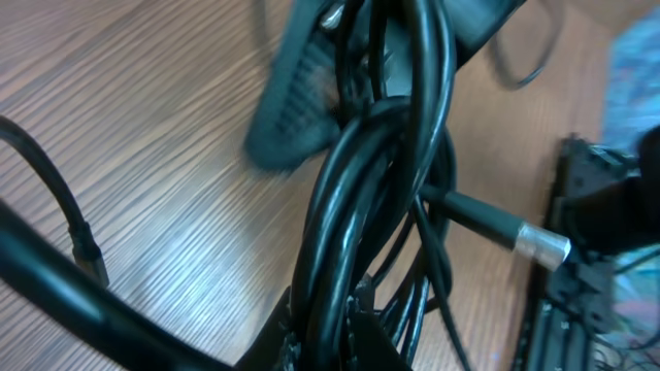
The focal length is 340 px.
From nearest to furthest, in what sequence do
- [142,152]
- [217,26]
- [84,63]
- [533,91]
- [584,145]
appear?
[142,152] < [84,63] < [217,26] < [584,145] < [533,91]

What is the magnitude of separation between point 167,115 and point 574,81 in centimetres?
59.1

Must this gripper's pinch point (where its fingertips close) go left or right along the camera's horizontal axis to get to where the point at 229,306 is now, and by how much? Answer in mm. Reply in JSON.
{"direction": "left", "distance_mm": 72}

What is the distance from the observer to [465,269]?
31.3cm

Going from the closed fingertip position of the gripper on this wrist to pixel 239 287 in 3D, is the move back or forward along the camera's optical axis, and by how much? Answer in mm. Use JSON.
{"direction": "forward", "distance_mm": 154}

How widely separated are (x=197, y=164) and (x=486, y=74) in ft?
1.319

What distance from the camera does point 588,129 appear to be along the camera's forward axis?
1.572 feet

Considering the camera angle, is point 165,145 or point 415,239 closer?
point 165,145

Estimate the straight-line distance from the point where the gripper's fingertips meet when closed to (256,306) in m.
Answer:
0.170

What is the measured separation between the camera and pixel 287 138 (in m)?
0.123

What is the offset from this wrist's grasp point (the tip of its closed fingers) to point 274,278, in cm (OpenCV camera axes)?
(-4.3, 3.8, 16.4)

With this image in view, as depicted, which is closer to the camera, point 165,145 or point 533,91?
point 165,145

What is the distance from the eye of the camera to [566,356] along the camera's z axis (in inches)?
11.08

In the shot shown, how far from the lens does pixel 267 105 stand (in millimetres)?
130

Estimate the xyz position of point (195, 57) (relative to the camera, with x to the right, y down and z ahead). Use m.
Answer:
(-0.136, -0.129, 0.333)

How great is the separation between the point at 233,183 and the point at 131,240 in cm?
8.6

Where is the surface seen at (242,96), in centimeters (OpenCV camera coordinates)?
(-8.7, -8.8, 32.9)

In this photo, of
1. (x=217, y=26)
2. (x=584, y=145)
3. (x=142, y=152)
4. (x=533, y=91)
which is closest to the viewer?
(x=142, y=152)

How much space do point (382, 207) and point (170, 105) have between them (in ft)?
0.898

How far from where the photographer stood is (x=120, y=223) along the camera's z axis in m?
0.245

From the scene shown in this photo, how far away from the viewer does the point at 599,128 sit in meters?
0.489

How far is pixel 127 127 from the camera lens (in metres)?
0.279

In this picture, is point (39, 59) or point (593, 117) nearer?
point (39, 59)

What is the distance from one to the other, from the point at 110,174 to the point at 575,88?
2.071ft

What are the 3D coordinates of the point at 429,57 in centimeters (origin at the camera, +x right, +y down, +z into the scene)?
(2.3, -3.1, 8.0)

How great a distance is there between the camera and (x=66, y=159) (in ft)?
0.831

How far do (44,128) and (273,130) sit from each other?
0.245 metres
